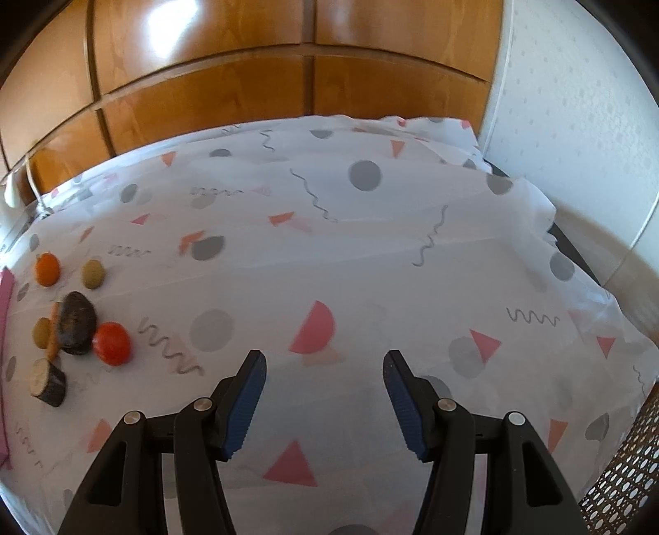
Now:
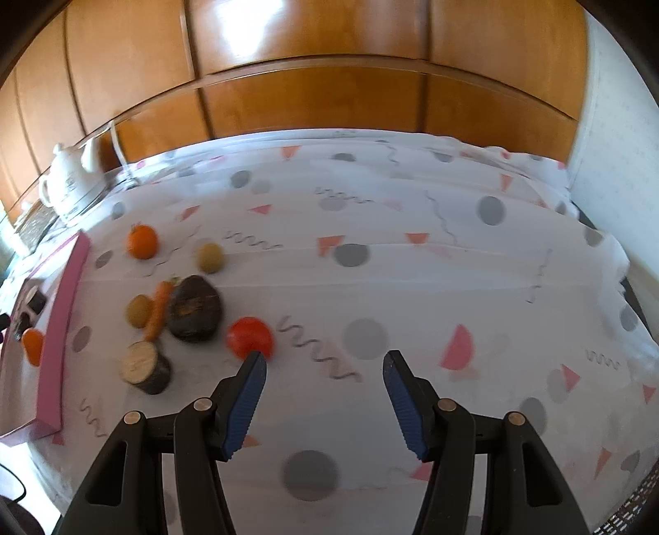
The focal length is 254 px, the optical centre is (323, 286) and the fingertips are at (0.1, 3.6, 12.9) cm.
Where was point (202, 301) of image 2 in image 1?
[76, 314]
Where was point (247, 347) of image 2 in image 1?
[106, 351]
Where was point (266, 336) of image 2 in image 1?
[121, 338]
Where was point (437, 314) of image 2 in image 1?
[290, 294]
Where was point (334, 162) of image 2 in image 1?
[210, 160]
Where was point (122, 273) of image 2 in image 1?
[35, 302]
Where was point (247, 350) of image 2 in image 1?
[108, 355]
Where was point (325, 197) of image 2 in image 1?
[197, 196]
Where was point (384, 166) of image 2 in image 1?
[259, 154]
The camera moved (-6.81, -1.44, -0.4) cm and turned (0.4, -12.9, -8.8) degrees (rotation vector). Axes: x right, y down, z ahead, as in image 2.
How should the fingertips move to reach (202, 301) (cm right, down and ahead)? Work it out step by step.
In image 1: (76, 314)
Lens distortion: too large to triangulate
Depth ≈ 16.0 cm
Right of the camera ≈ -8.3 cm
Down from the camera ≈ 1.0 cm
Offset = (right, down, depth) - fingertips = (-8.3, 1.0, 16.0) - (0.1, 3.6, 12.9) = (-8.4, -2.6, 3.1) cm
Would the fingertips close on that exact spot? no
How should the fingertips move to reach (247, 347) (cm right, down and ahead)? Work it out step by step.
In image 1: (106, 351)
Lens distortion: too large to triangulate
Depth ≈ 14.4 cm
Right of the camera ≈ -4.5 cm
Down from the camera ≈ 3.6 cm
Offset = (right, down, depth) - fingertips = (-4.5, 3.6, 14.4) - (0.1, 3.6, 12.9) = (-4.6, 0.0, 1.5) cm
Would the fingertips close on that exact spot? maybe
